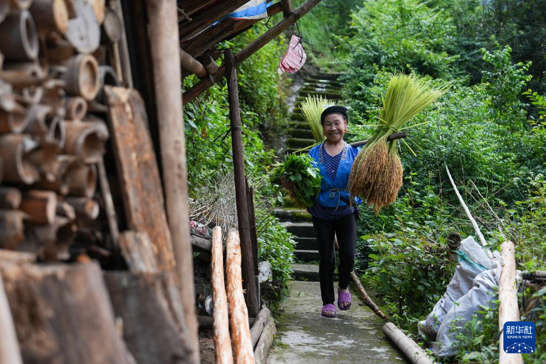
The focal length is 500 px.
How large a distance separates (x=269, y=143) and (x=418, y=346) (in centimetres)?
595

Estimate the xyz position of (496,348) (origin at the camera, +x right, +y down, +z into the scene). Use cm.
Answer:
(126, 94, 282)

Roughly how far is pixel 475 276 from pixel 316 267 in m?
3.05

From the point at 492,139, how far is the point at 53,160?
7.31 meters

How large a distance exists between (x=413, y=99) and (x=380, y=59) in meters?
6.85

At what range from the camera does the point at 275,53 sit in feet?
33.0

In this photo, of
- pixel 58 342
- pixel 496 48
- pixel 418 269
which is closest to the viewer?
pixel 58 342

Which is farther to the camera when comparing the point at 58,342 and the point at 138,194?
the point at 138,194

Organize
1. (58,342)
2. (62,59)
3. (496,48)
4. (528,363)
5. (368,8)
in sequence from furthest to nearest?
(368,8) → (496,48) → (528,363) → (62,59) → (58,342)

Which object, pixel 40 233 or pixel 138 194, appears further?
pixel 138 194

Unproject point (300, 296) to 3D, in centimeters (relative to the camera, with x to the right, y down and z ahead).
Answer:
(30, 123, 543)

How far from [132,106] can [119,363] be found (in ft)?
2.55

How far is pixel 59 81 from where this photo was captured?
134cm

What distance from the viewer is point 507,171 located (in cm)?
697

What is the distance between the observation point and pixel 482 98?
8.97 m

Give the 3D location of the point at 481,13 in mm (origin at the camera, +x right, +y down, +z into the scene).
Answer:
(4891, -3970, 11789)

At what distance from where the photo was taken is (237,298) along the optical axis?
3.28 m

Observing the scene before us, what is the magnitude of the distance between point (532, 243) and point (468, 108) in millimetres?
4783

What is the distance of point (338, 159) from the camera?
4379mm

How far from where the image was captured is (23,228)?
1312mm

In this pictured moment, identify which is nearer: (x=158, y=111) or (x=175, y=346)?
(x=175, y=346)

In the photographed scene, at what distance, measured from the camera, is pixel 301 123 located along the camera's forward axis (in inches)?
381

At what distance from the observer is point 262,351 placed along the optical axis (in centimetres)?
342
